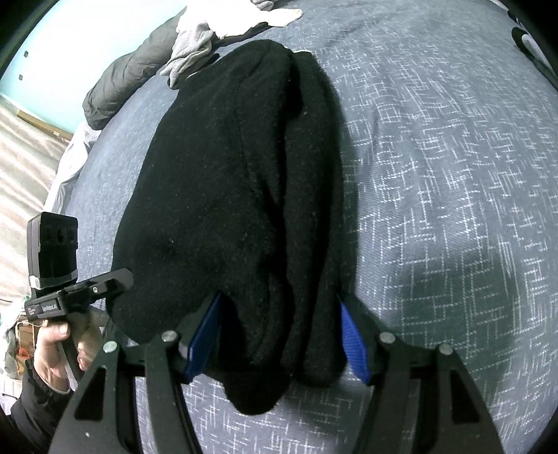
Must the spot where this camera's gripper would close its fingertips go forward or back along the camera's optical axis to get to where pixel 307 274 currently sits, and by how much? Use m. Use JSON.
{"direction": "back", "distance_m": 0.028}

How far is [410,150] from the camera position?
11.1 cm

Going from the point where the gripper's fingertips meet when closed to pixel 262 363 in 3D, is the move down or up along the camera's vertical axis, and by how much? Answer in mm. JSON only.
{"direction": "down", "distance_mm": 24}

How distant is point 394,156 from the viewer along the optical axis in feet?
0.380

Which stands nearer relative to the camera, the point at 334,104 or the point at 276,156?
the point at 276,156

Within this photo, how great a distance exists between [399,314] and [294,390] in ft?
0.229

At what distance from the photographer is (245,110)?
13.3cm

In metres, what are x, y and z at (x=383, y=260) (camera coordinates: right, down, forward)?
(0.056, 0.011, 0.103)

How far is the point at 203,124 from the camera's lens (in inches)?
6.05

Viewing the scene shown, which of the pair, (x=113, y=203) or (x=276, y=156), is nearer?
(x=276, y=156)

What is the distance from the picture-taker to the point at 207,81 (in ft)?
0.633

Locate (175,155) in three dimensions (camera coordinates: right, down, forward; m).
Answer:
(-0.088, -0.073, 0.160)

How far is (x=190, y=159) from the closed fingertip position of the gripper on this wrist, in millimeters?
121

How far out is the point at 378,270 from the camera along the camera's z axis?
0.103 metres

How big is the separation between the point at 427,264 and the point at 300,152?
0.093 metres

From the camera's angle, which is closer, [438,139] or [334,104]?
[438,139]

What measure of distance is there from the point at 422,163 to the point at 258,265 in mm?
115

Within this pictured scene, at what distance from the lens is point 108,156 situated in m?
0.460

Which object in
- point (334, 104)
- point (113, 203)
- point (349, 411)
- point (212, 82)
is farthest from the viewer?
point (113, 203)

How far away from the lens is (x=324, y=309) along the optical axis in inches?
3.93

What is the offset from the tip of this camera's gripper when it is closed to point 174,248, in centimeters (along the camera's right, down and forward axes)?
(-7.0, -3.1, 0.1)

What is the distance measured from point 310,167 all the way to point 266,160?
26 millimetres

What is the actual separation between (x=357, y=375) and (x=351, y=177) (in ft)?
0.365

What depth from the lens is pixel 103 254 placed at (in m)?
0.269

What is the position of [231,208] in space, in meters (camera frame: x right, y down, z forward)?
(-0.026, -0.017, 0.117)

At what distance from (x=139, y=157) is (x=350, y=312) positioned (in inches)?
15.14

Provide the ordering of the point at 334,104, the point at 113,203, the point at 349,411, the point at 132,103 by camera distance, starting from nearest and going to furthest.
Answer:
1. the point at 349,411
2. the point at 334,104
3. the point at 113,203
4. the point at 132,103
